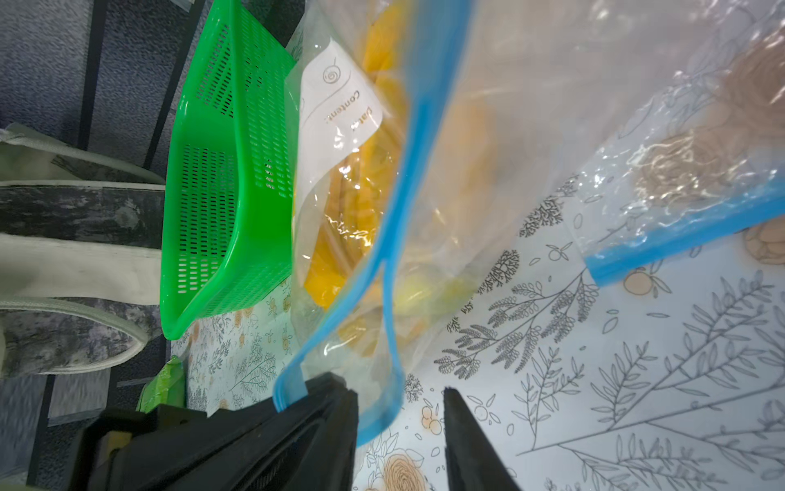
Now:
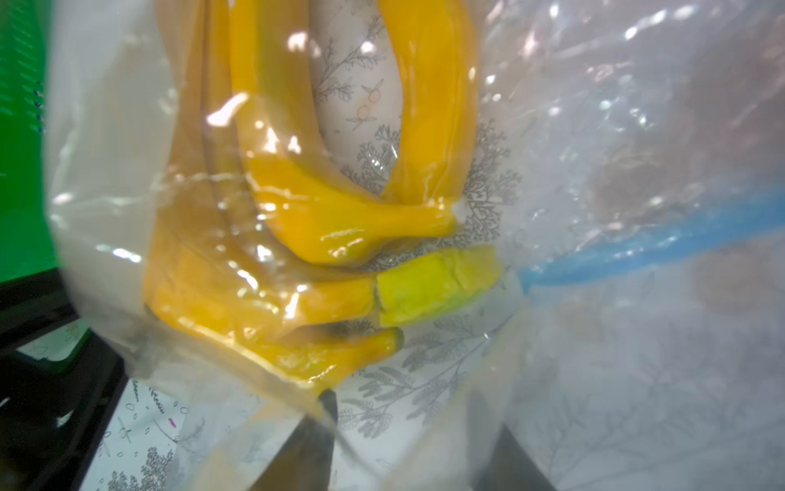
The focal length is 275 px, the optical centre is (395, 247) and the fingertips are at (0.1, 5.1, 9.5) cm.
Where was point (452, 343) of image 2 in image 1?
[526, 303]
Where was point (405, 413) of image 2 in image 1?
[490, 359]
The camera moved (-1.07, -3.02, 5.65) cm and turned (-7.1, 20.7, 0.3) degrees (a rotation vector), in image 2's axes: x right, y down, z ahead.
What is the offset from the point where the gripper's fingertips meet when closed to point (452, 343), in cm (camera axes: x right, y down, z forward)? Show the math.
Same point in image 1: (526, 303)
Lens distortion: small
With the camera's turn undone = (526, 303) rotated by (7.1, -20.7, -0.3) degrees = (417, 264)
Parallax in y = 264 − 343 = -79 px
Pixels from centre = 264 − 247 = 17 px
Depth = (focal length × move down − pixels from centre × move ahead) ÷ parallax = (275 × (-3.02) − 17 × 5.65) ÷ (-79) = (-830.5 − 96.05) ÷ (-79) = -926.55 ÷ (-79) = 11.7 cm
Right of the camera ≈ 2.4 cm
Down from the camera ≈ 3.8 cm
Offset = (right, down, depth) − fingertips = (2.4, 3.8, 11.7) − (0.1, 5.1, 9.5) = (2.3, -1.3, 2.2) cm
Between the fingers? no
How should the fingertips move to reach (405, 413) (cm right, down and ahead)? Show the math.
Same point in image 1: (490, 359)
Lens distortion: small
With the camera's turn undone = (490, 359) rotated by (7.1, -20.7, -0.3) degrees = (386, 316)
Parallax in y = 316 − 413 = -97 px
Pixels from centre = 316 − 247 = 69 px
Depth = (focal length × move down − pixels from centre × move ahead) ÷ parallax = (275 × (-3.02) − 69 × 5.65) ÷ (-97) = (-830.5 − 389.85) ÷ (-97) = -1220.35 ÷ (-97) = 12.6 cm
Right of the camera ≈ 0.5 cm
Down from the camera ≈ 7.1 cm
Offset = (right, down, depth) − fingertips = (0.5, 7.1, 12.6) − (0.1, 5.1, 9.5) = (0.4, 2.0, 3.1) cm
Between the fingers? no
